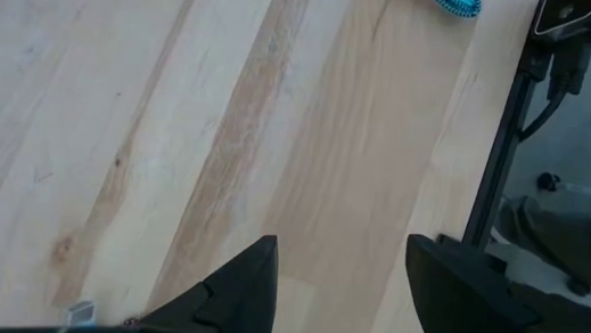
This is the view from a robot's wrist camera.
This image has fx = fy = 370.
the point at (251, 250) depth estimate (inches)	3.7
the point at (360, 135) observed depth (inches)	9.7
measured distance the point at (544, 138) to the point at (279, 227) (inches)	56.9
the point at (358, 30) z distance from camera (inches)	9.9
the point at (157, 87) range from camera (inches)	8.8
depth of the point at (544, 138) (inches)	52.3
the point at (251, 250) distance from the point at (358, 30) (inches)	7.9
